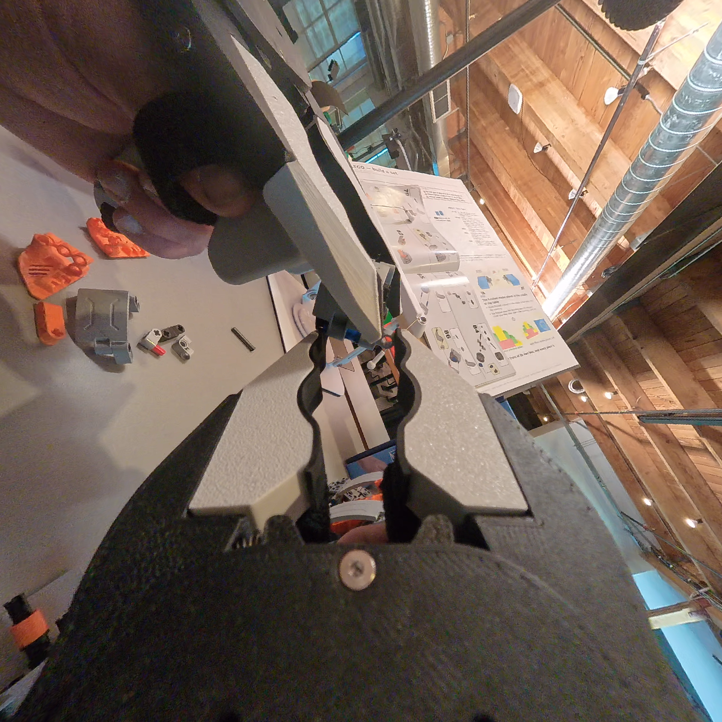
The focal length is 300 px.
depth from camera for the spot at pixel x=37, y=446

Roughly 13.9cm.

Between the spot at pixel x=289, y=384 and the spot at pixel x=522, y=189, which is at greater depth?

That would be the spot at pixel x=522, y=189.

How far apart are the spot at pixel x=472, y=288 and the spot at pixel x=317, y=244 in real space, point to point?

My estimate is 42.2cm.

hey which is further back, the spot at pixel x=317, y=244 or the spot at pixel x=472, y=288

The spot at pixel x=472, y=288, it's more distant.

Does the gap between the lens and the spot at pixel x=480, y=408 exceed 16cm? (Y/N)

N

